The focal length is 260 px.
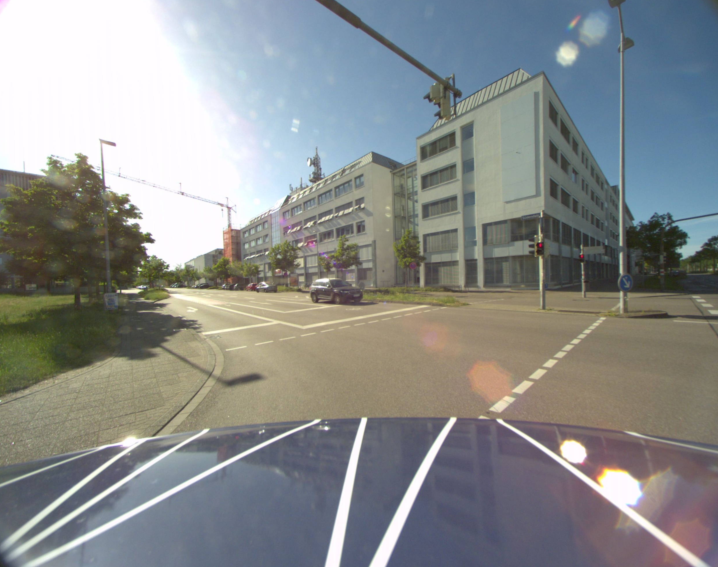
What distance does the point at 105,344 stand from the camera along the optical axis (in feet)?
25.3

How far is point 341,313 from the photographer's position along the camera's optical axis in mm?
13597

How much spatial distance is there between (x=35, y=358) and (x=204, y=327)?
17.2ft

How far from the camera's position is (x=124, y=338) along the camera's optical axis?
28.6 ft

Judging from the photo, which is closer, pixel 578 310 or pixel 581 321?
pixel 581 321

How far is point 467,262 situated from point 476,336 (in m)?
22.6

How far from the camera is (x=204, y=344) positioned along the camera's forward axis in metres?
8.19

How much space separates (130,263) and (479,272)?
2874 cm

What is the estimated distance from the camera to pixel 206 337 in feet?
30.1

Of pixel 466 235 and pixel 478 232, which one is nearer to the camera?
pixel 478 232

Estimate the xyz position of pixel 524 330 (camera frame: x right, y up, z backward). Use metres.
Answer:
(4.98, -1.42, -7.76)

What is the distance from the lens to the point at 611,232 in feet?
177

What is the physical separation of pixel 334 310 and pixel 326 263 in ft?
89.1

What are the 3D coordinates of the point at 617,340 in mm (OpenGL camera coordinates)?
(6363, -1408, -6310)

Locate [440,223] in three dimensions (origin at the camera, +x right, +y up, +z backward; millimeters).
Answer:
(9390, 6915, -30146)

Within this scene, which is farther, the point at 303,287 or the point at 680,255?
the point at 680,255

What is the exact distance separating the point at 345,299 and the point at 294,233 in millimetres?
44131

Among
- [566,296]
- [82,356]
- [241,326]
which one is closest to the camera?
[82,356]

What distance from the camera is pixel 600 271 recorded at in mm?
43515

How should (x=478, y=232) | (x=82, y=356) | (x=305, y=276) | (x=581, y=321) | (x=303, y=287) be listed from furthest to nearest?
(x=305, y=276) > (x=303, y=287) > (x=478, y=232) > (x=581, y=321) > (x=82, y=356)

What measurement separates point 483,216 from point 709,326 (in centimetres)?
2079

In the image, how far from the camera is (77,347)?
22.5ft

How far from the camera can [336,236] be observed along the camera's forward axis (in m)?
45.7
